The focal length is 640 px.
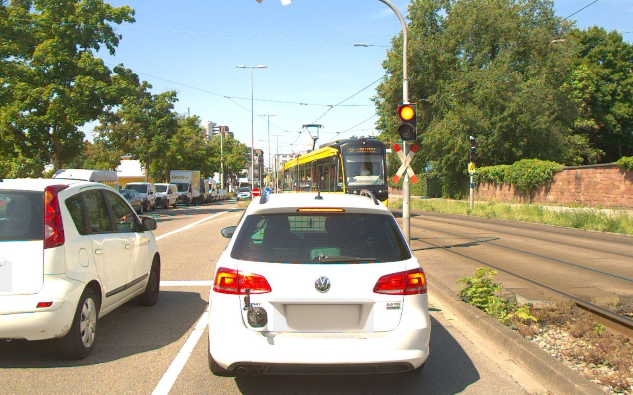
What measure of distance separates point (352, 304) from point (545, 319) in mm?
3853

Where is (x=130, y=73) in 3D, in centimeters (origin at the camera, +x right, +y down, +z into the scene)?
(-1093, -694, 3751)

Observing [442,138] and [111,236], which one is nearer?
[111,236]

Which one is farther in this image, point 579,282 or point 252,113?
point 252,113

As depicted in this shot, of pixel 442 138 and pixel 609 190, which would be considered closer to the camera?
pixel 609 190

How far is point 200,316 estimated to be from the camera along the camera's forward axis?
758 cm

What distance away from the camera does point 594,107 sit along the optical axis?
77.5m

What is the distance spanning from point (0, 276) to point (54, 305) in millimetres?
489

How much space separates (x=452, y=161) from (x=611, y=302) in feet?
154

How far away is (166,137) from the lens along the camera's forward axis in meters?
56.0

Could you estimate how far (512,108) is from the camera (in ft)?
165

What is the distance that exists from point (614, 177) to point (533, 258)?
20363 mm

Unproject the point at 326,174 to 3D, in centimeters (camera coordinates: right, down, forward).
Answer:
(50, -107, 3123)

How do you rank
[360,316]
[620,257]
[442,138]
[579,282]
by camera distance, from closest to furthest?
[360,316] → [579,282] → [620,257] → [442,138]

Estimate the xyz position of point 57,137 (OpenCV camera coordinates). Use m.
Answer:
(-13.69, -3.04, 33.69)

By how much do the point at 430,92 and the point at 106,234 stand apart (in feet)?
188

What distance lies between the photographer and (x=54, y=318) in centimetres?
521

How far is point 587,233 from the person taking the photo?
17640 millimetres

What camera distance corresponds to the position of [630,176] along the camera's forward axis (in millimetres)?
28285

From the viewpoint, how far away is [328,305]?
4445mm

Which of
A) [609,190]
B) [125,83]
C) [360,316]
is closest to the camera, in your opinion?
[360,316]

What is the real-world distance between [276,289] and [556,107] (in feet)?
178

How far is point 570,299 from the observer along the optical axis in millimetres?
7730
